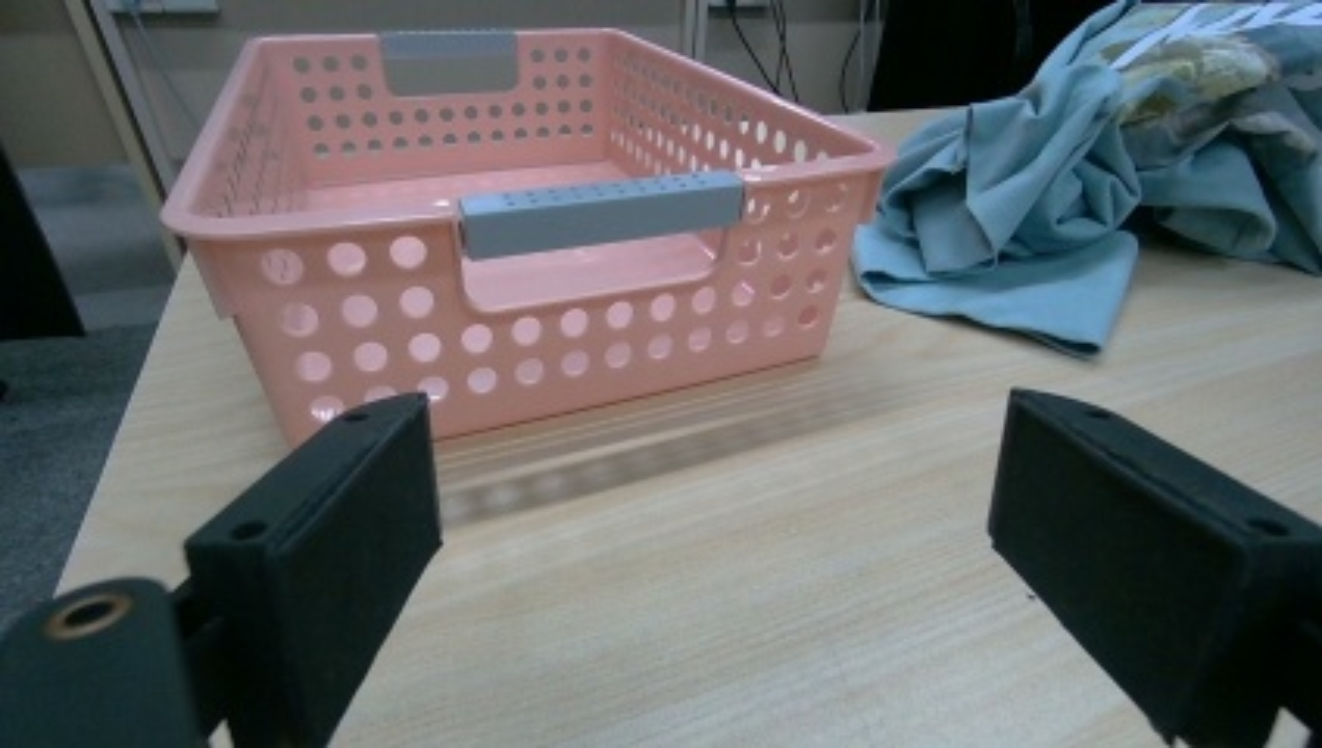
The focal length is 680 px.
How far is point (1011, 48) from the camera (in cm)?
139.9
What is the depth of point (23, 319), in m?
1.169
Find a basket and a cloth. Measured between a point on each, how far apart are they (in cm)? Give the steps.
Basket: pixel (516, 235), depth ≈ 17.4 cm
Cloth: pixel (1077, 188), depth ≈ 31.8 cm
Offset in the image plane ≈ 24.0 cm
Depth offset = 31.8 - 17.4 = 14.4 cm
Straight-line distance = √(offset in the image plane² + depth offset²) = √(24.0² + 14.4²) = 28.0 cm
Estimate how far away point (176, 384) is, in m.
0.242
